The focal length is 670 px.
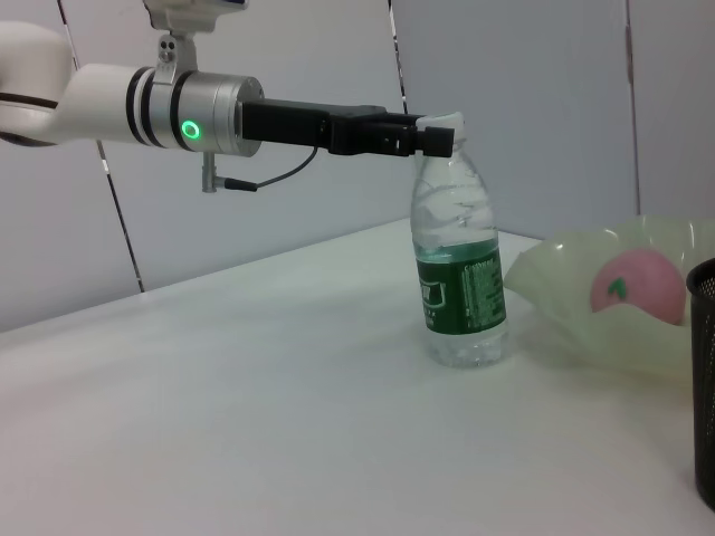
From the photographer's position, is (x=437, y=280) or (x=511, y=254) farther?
(x=511, y=254)

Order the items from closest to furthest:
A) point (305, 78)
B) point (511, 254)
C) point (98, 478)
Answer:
1. point (98, 478)
2. point (511, 254)
3. point (305, 78)

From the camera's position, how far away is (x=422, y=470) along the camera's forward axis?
0.379m

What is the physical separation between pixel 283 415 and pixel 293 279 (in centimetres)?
32.9

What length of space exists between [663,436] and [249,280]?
536 millimetres

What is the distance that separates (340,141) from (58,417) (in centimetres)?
30.7

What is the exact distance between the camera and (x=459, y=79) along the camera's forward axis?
81.6cm

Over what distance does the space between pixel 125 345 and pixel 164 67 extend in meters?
0.296

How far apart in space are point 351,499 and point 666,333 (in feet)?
0.655

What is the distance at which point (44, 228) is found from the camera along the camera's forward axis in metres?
0.793

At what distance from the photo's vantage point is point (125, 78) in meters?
0.494

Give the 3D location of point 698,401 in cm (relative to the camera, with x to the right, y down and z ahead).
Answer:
(15.1, 6.0, 31.0)

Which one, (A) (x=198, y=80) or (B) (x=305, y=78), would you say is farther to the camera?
(B) (x=305, y=78)

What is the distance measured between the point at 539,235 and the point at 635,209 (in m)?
0.148

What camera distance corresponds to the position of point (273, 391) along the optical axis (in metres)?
0.509

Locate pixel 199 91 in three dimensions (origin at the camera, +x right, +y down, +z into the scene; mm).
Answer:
(-117, -127, 482)

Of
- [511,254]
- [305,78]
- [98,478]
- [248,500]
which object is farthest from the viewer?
[305,78]

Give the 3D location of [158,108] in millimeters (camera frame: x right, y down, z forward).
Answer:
(-148, -115, 487)

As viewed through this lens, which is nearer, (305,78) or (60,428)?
(60,428)

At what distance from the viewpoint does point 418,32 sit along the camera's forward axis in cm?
86.4

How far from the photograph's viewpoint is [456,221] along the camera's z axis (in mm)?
457

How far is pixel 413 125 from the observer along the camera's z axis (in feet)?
1.503

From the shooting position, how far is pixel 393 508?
1.153 ft
